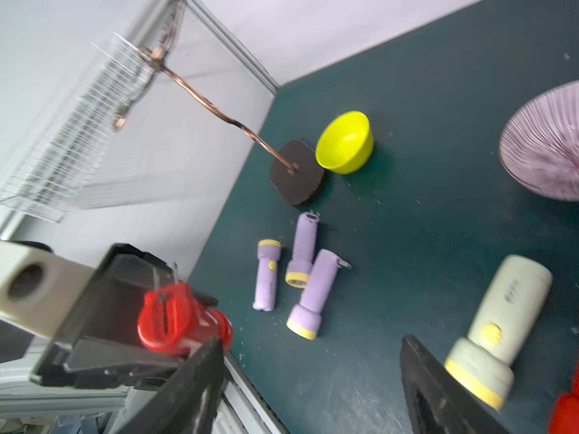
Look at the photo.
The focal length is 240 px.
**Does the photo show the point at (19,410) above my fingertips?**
No.

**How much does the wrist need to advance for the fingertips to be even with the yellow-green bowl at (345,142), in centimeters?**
The yellow-green bowl at (345,142) is 43.2 cm ahead.

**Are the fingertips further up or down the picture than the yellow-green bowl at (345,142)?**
In the picture, the fingertips appear further down.

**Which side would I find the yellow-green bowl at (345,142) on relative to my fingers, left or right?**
Right, that's it.

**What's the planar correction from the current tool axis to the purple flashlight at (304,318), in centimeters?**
The gripper should go 0.6 cm left and 19.8 cm down.

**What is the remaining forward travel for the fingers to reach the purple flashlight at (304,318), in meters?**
The purple flashlight at (304,318) is 0.188 m ahead.

